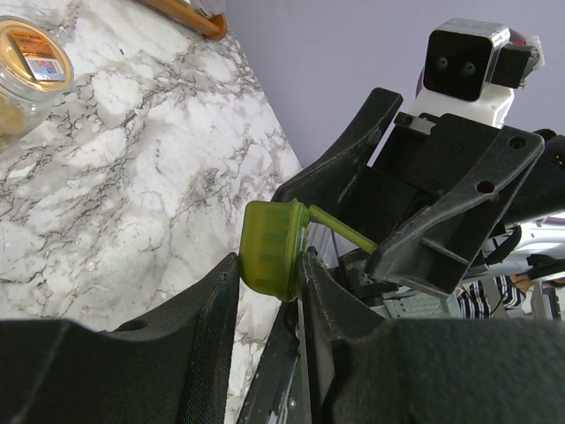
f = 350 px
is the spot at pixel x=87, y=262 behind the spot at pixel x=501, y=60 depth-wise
Yes.

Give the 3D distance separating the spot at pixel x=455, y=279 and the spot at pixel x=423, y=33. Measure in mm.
586 mm.

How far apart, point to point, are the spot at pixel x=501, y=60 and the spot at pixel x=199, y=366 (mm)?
237 mm.

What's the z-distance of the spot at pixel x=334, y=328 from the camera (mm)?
70 mm.

